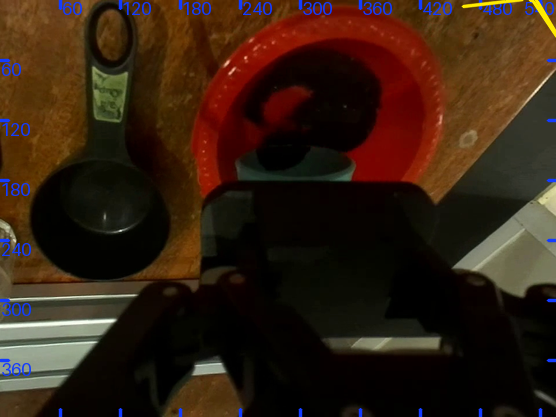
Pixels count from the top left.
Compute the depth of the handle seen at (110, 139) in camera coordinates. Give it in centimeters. 21.9 centimeters
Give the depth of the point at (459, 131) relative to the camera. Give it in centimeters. 32.6 centimeters
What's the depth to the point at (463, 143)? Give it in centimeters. 33.4 centimeters
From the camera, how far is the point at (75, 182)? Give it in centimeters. 26.4 centimeters
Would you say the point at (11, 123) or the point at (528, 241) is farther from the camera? the point at (528, 241)
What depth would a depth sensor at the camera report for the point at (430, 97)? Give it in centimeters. 24.4 centimeters
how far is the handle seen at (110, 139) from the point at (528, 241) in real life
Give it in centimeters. 166.1 centimeters
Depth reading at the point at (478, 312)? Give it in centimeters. 10.5 centimeters
